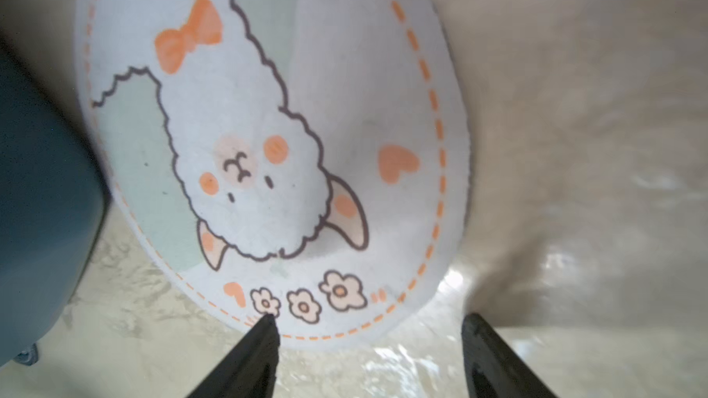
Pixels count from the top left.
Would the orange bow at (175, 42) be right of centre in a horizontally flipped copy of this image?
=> Yes.
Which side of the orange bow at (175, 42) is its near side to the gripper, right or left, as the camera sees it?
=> Right.
